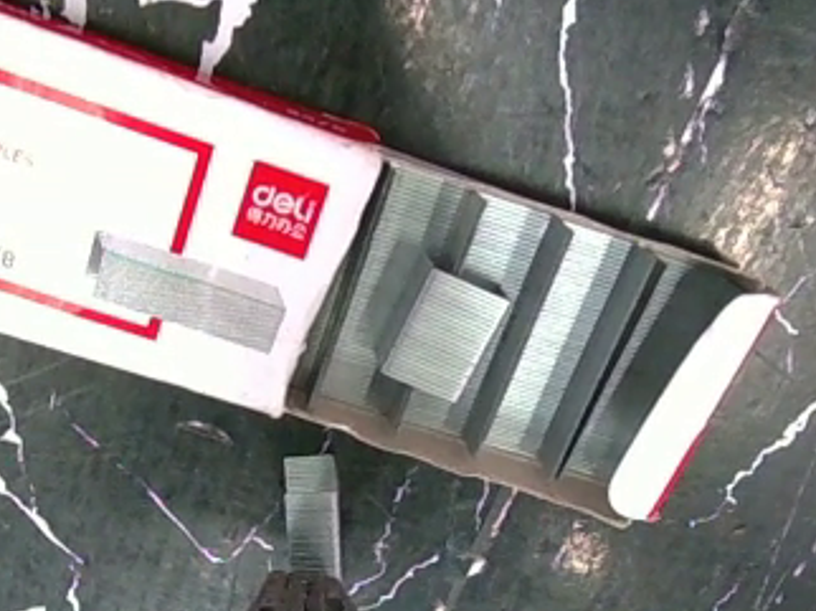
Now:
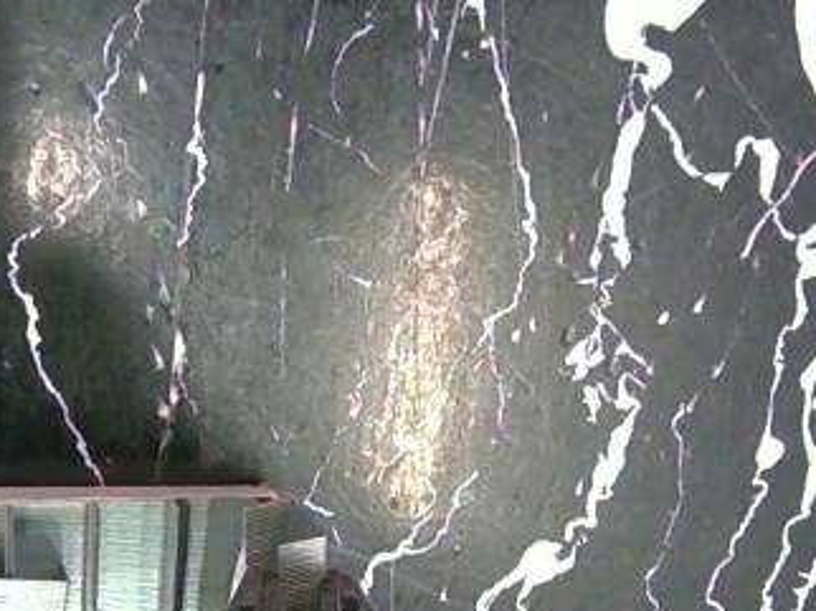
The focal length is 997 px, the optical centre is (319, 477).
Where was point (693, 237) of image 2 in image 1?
out of view
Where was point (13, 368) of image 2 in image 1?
[533, 47]
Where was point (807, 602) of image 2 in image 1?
out of view
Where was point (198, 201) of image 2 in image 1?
out of view
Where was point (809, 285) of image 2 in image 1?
out of view
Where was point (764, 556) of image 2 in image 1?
out of view
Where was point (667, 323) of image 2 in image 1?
out of view
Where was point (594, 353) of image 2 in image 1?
out of view
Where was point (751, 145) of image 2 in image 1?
out of view
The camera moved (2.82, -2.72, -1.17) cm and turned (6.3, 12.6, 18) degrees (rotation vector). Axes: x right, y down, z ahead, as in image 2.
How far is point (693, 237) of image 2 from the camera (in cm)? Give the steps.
In image 1: out of view, so can't triangulate
Depth by eye ≈ 18.3 cm
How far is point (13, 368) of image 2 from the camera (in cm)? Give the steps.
In image 1: (533, 47)
Lens distortion: small
With the camera's turn undone = (533, 47) rotated by (-6.3, -12.6, -18) degrees = (191, 164)
Parallax in y = 164 - 368 = -204 px
Pixels from centre = 164 - 477 = -313 px
Depth = (focal length × move down - pixels from centre × move ahead) / parallax = (997 × (-2.72) - (-313) × (-1.17)) / (-204) = (-2711.84 - 366.21) / (-204) = -3078.05 / (-204) = 15.1 cm
